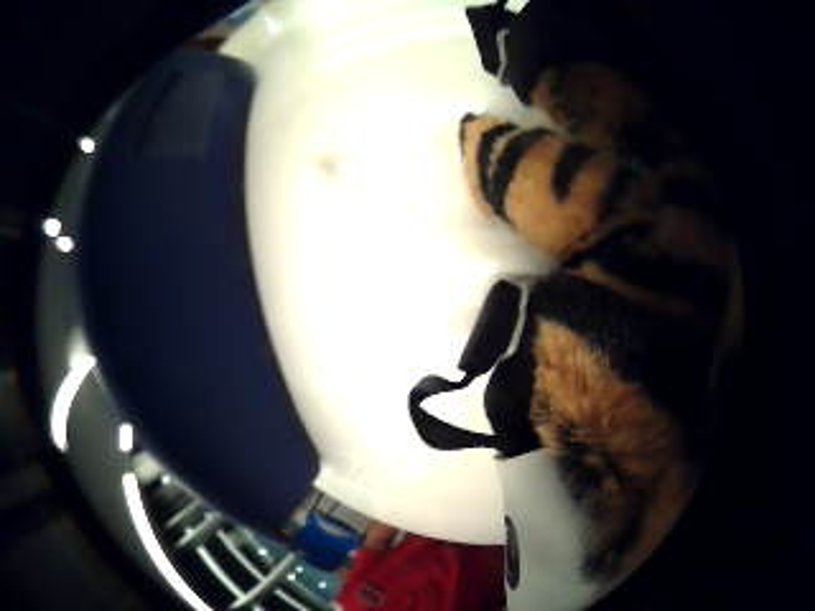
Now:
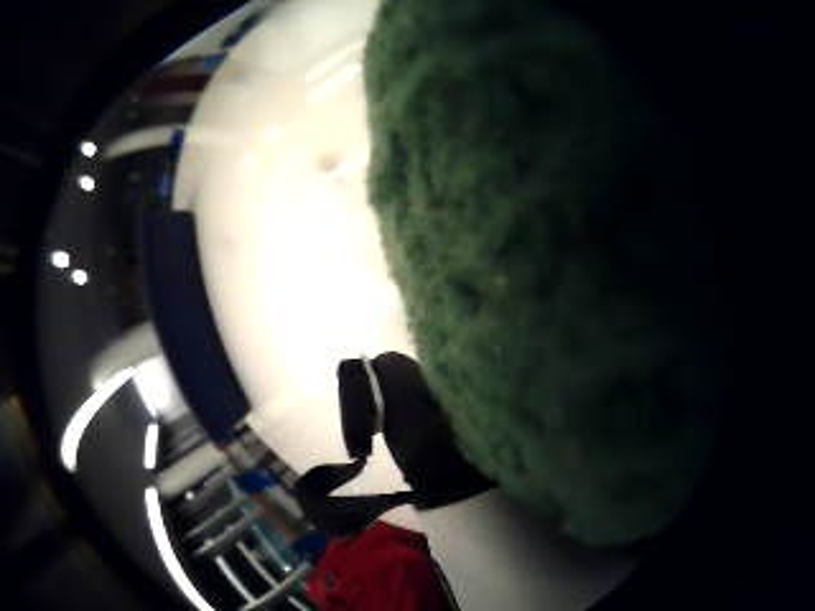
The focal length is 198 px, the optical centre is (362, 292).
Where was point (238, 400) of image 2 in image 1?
[309, 454]
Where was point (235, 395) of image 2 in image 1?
[306, 449]
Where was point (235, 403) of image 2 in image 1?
[306, 459]
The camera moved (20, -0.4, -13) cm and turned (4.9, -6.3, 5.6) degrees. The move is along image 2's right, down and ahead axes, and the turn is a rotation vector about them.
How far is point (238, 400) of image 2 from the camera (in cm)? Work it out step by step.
In image 1: (309, 454)
Lens distortion: too large to triangulate
Estimated depth ≈ 28.5 cm
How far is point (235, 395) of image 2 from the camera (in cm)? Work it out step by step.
In image 1: (306, 449)
Lens distortion: too large to triangulate
Estimated depth ≈ 28.4 cm
